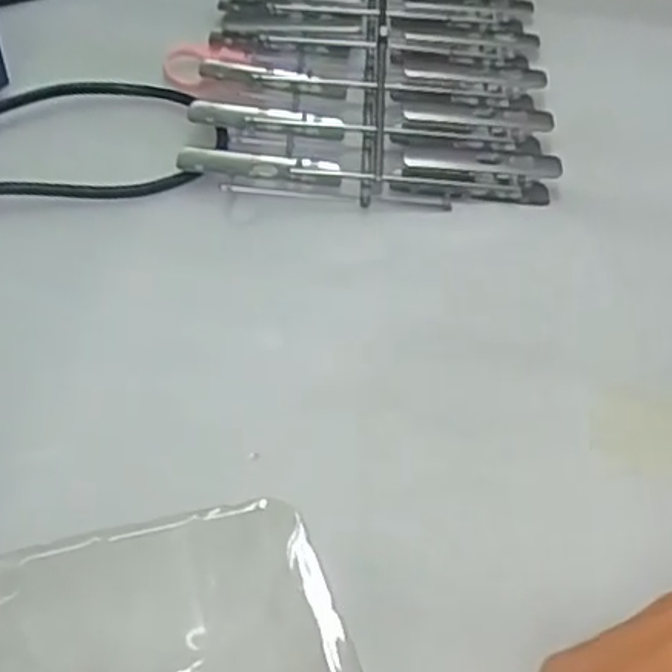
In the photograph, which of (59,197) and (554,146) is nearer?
(59,197)

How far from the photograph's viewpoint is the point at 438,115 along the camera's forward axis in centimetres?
46.7

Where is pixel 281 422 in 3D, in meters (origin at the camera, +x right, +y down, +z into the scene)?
(-0.021, 0.034, 0.345)

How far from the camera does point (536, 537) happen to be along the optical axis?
0.317 metres

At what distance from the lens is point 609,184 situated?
1.509 ft

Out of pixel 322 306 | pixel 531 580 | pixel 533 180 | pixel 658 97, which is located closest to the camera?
pixel 531 580

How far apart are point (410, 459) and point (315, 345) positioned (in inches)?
2.59

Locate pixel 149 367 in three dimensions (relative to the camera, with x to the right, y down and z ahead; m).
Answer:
(-0.075, 0.013, 0.364)

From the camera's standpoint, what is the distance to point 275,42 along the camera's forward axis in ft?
1.651

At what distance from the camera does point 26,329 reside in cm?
37.7

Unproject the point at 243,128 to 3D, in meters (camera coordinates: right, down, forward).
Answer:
(-0.046, -0.103, 0.452)

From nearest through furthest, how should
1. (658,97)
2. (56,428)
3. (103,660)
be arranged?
1. (103,660)
2. (56,428)
3. (658,97)

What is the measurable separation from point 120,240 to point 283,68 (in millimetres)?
149

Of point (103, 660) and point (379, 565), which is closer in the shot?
point (103, 660)

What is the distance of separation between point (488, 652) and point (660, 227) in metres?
0.249

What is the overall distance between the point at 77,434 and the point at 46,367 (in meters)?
0.039

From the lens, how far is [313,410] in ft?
1.152

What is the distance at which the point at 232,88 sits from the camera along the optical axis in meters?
0.473

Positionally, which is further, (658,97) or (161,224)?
(658,97)

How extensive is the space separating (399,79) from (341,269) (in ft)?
0.475

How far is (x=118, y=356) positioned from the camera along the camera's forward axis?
36.6 cm

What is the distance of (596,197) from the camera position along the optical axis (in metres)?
0.452

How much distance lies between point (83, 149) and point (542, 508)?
11.31 inches
